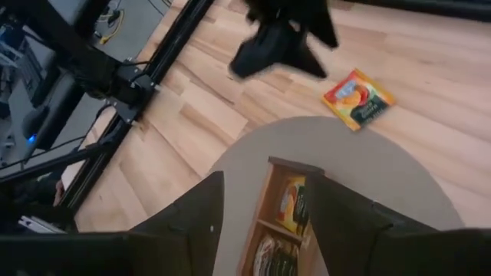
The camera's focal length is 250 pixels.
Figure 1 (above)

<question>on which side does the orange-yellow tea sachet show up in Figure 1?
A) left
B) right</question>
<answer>B</answer>
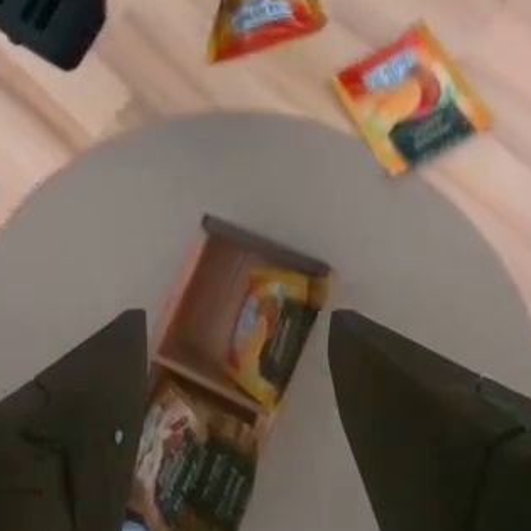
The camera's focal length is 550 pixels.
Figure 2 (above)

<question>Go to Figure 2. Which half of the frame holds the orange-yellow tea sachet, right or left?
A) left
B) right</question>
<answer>B</answer>
